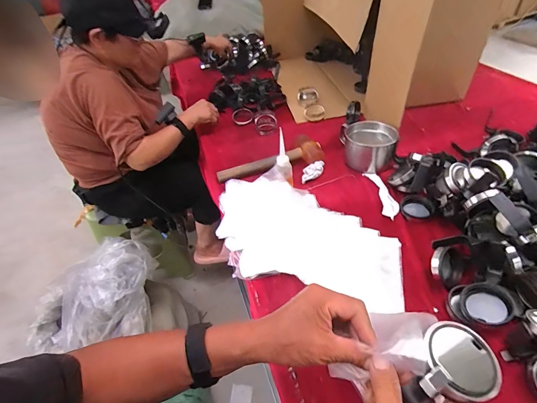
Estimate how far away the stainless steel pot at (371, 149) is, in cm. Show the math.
Edge pixels: (343, 139), (399, 139)
Real size ≈ 15.1 cm
Apparent size = 399 − 343 = 56 px
Focal length ≈ 310 px
Distance = focal length × real size ÷ apparent size = 310 × 15.1 ÷ 56 = 83.6 cm
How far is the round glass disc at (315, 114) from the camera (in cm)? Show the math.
Edge pixels: (303, 112), (325, 112)
Real size ≈ 7.4 cm
Apparent size = 325 − 303 = 22 px
Distance = focal length × real size ÷ apparent size = 310 × 7.4 ÷ 22 = 104.3 cm
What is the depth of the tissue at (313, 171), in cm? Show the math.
Edge pixels: (301, 176), (324, 165)
Real size ≈ 6.6 cm
Apparent size = √((324 − 301)² + (176 − 165)²) = 25 px
Distance = focal length × real size ÷ apparent size = 310 × 6.6 ÷ 25 = 81.8 cm
